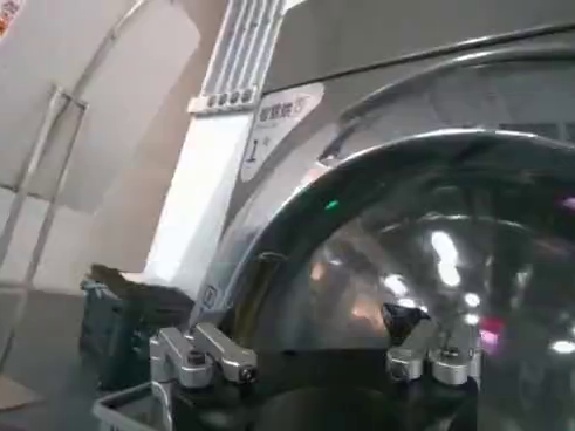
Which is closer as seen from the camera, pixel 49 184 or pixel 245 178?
pixel 245 178

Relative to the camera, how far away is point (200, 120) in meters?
2.01

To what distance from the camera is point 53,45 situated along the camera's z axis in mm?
1187

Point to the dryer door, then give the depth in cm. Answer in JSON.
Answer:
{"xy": [301, 221], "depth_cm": 37.7}

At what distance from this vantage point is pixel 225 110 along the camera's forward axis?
188.3 cm

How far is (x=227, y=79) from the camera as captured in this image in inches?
76.51

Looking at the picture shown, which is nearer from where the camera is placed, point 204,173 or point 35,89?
point 35,89

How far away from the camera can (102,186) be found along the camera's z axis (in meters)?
1.55

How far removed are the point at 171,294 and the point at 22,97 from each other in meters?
0.94

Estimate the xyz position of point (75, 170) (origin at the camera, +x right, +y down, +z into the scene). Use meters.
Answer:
(-0.785, -0.167, 1.418)

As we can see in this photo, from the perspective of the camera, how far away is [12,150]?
3.982ft

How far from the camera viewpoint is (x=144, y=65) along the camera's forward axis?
4.792 ft

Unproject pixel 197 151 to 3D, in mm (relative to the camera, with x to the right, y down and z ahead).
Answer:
(-465, -329, 1984)

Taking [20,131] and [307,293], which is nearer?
[307,293]

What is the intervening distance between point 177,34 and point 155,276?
109.6 cm

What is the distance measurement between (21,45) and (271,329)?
1216 mm

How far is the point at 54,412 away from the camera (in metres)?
1.35

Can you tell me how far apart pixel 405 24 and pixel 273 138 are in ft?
0.61
